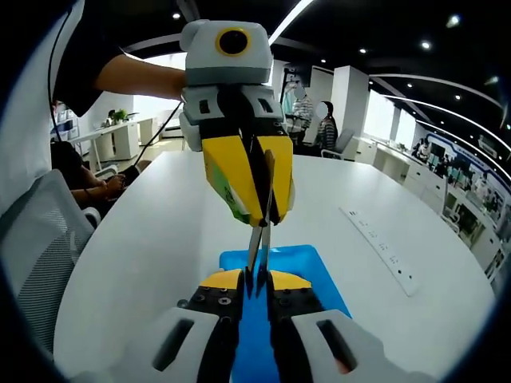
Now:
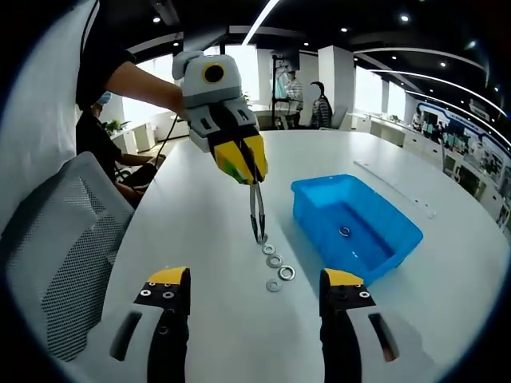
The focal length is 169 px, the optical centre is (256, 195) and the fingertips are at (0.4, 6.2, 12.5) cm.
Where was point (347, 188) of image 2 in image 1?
[304, 261]
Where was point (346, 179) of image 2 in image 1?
[304, 252]
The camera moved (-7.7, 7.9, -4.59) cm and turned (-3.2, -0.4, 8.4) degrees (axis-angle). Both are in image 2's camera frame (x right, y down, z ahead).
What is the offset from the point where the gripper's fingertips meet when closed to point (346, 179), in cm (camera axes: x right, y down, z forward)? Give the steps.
In image 1: (304, 252)
Lens distortion: too large to triangulate
Depth by eye ≈ 25.4 cm
Right of the camera ≈ 15.1 cm
Down from the camera ≈ -2.6 cm
Offset = (right, down, depth) - fingertips = (15.1, -2.6, 25.4) - (0.4, 6.2, 12.5) = (14.7, -8.8, 12.9) cm
Between the fingers? no
